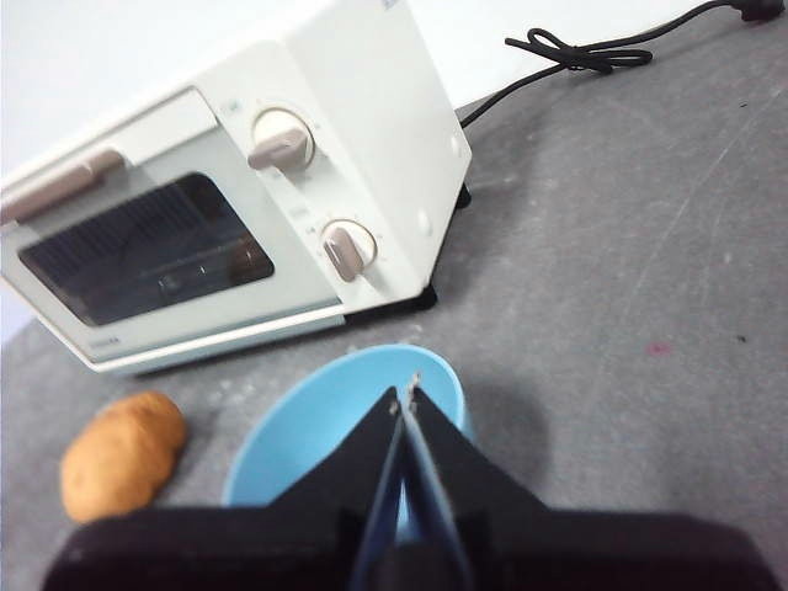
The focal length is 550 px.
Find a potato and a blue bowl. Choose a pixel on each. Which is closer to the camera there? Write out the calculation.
Potato: at (121, 454), depth ≈ 35.9 cm
Blue bowl: at (323, 431), depth ≈ 30.3 cm
Compare the depths: 30.3 < 35.9
Answer: blue bowl
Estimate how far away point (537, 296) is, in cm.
36.0
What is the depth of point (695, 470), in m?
0.224
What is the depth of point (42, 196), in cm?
36.1
